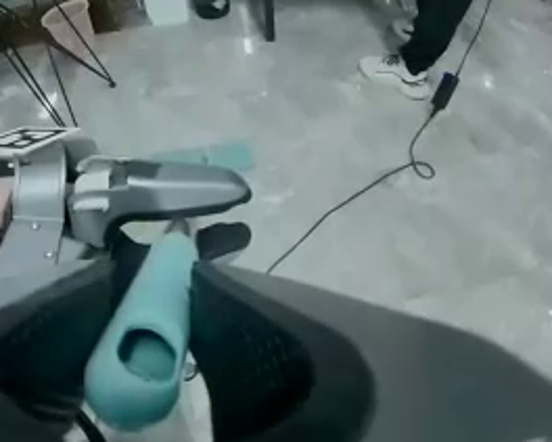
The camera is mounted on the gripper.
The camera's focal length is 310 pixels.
The 3D distance between the spot at pixel 74,93 and the spot at pixel 268,139 comes to 937 millimeters.
Of the spot at pixel 74,93 and the spot at pixel 423,256, the more distant from the viewpoint is the spot at pixel 74,93.
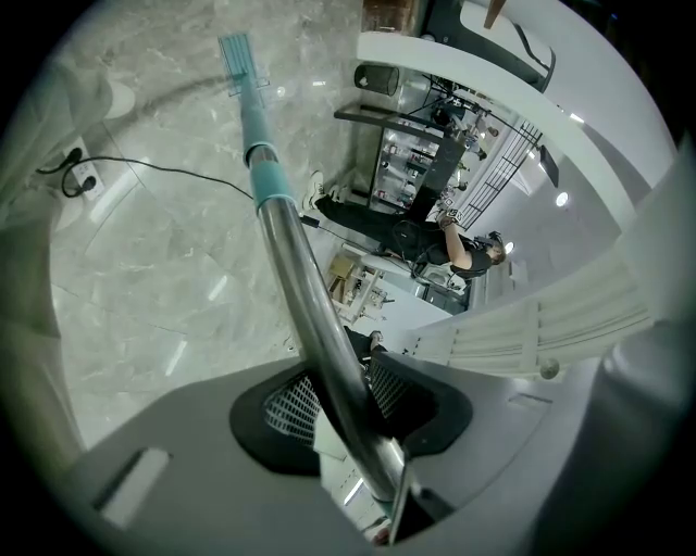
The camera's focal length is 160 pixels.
The 3D distance between the spot at pixel 197,250 and the spot at pixel 368,133 comes to 1678 millimeters.
Of the spot at pixel 472,314 and the spot at pixel 246,293, the more distant from the viewpoint is the spot at pixel 472,314.
